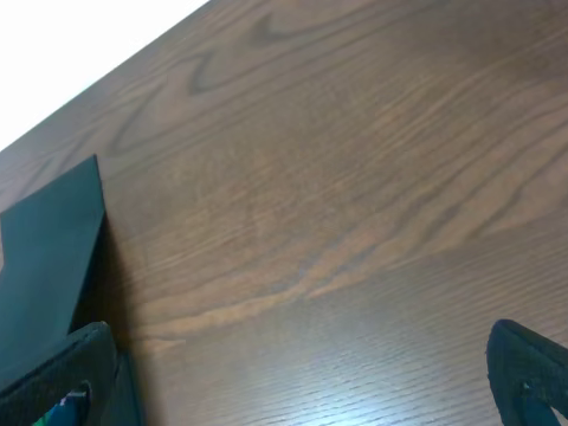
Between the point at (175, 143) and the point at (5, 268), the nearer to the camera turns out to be the point at (175, 143).
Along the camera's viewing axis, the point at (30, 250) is 521 millimeters out.
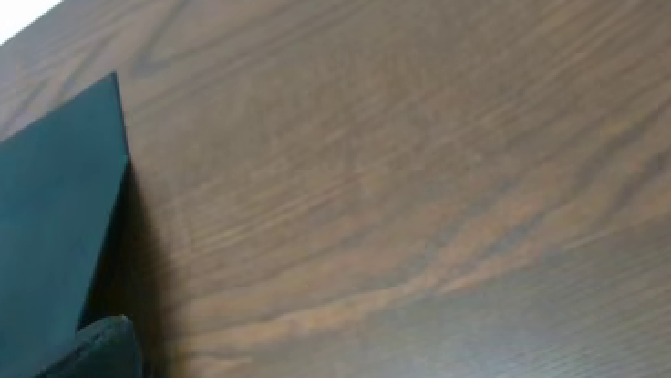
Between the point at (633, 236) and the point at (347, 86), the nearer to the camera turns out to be the point at (633, 236).
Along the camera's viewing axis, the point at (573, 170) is 305 millimeters out.
